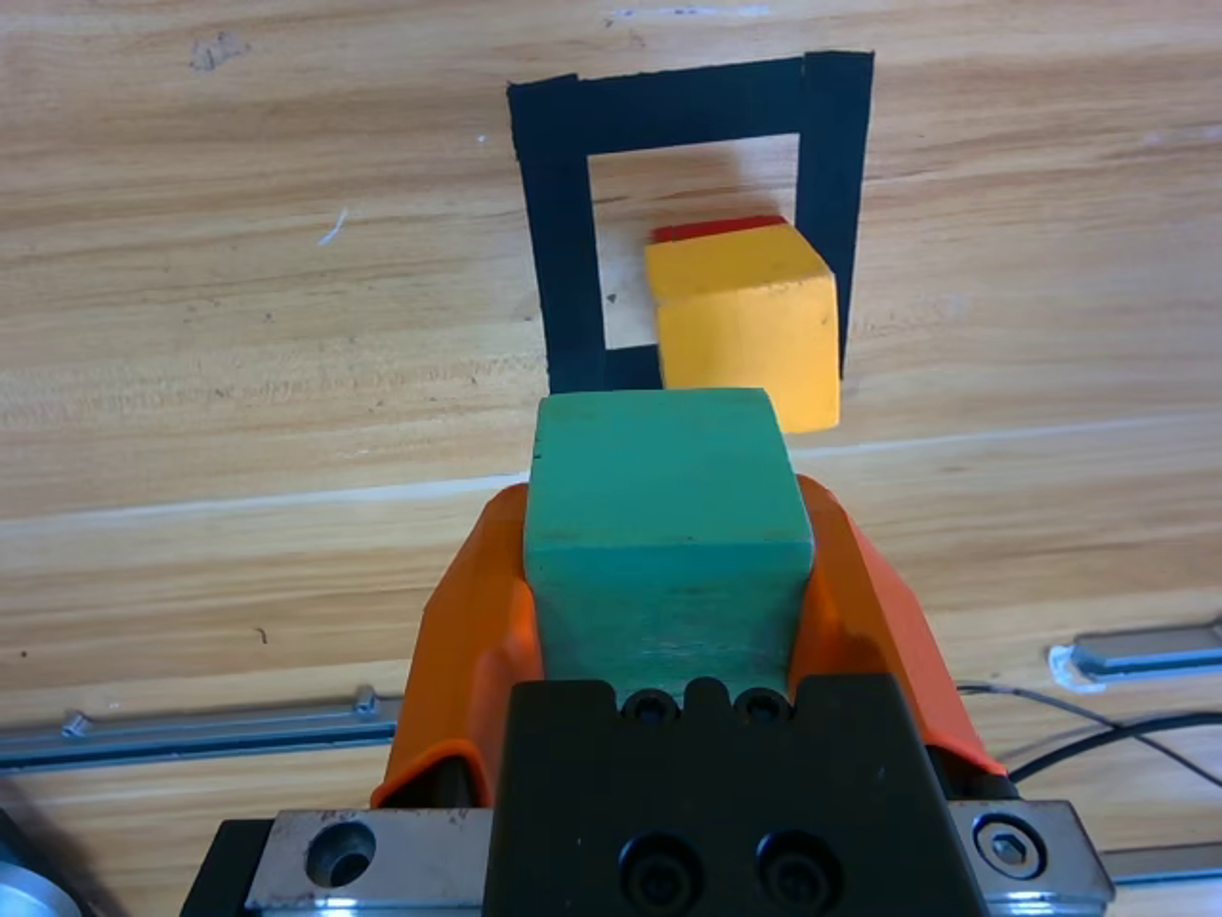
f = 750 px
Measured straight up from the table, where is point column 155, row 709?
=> approx. 0.0 cm
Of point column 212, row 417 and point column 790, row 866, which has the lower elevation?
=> point column 212, row 417
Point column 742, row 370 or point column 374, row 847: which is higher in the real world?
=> point column 374, row 847
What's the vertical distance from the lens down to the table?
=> approx. 23.4 cm
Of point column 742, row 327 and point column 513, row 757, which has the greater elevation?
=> point column 513, row 757
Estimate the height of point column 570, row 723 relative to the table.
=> approx. 18.4 cm
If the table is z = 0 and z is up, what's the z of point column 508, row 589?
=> approx. 15.3 cm
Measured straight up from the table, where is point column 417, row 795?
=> approx. 18.3 cm
